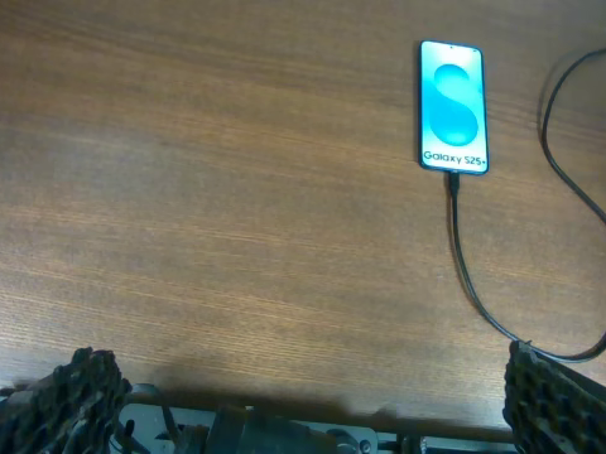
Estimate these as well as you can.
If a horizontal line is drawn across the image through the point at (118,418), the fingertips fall above it.
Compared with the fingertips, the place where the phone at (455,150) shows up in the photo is higher.
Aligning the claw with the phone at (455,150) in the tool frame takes 5.7 inches right and 1.8 inches down.
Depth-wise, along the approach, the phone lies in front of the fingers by 13.9 inches.
